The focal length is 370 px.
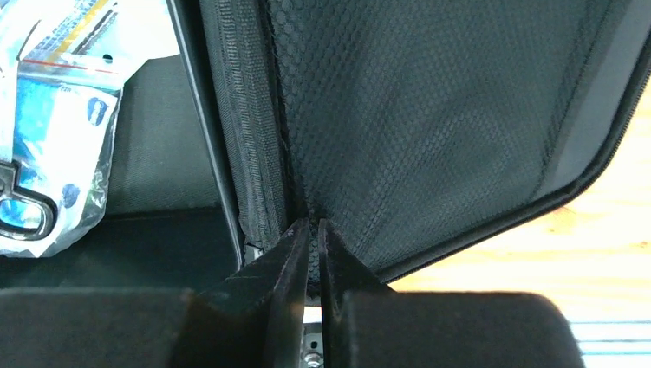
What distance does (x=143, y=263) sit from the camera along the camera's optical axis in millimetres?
204

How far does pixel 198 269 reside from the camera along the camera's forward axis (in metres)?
0.20

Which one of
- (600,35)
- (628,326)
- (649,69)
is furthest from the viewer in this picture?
(628,326)

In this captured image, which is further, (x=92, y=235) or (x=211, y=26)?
(x=92, y=235)

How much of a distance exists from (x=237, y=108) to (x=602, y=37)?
19.0cm

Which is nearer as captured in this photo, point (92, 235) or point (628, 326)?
point (92, 235)

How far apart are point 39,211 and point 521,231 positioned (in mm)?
302

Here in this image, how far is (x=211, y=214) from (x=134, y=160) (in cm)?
5.5

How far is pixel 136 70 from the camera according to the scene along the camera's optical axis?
183 millimetres

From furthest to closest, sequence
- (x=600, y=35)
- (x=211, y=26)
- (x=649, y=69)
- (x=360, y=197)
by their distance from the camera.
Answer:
1. (x=649, y=69)
2. (x=600, y=35)
3. (x=360, y=197)
4. (x=211, y=26)

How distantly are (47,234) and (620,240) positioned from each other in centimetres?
38.3

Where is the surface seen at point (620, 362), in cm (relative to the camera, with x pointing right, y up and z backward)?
(30.8, -18.7, -38.7)

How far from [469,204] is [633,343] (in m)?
0.32

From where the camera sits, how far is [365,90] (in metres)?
0.13

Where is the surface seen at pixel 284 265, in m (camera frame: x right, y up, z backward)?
(-0.010, -0.021, -0.095)

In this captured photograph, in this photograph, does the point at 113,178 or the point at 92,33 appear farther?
the point at 113,178

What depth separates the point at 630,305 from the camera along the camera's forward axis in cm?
33.3

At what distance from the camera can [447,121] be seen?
6.33 inches

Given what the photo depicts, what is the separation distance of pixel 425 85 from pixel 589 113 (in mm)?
130

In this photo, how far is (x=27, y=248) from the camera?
19.5cm

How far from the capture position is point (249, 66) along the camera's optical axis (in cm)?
10.8

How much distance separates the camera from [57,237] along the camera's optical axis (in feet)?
0.64

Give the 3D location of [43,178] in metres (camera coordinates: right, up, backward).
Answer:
(-0.136, 0.003, -0.179)
